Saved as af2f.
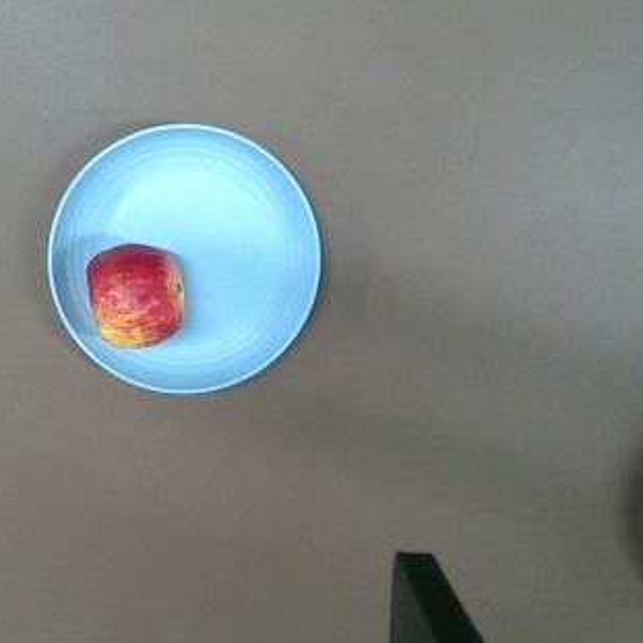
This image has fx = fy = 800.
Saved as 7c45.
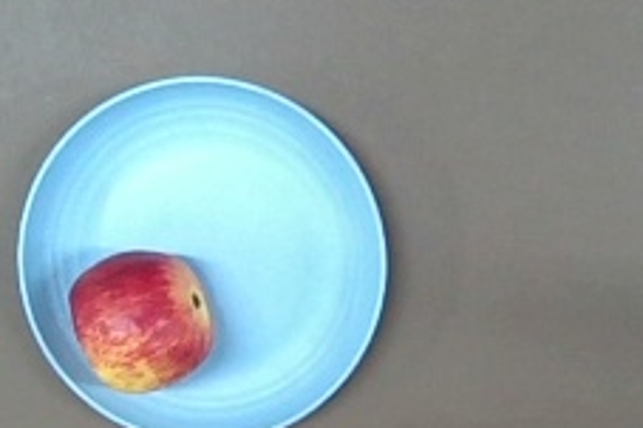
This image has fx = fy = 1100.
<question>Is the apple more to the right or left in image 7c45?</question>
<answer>Left</answer>
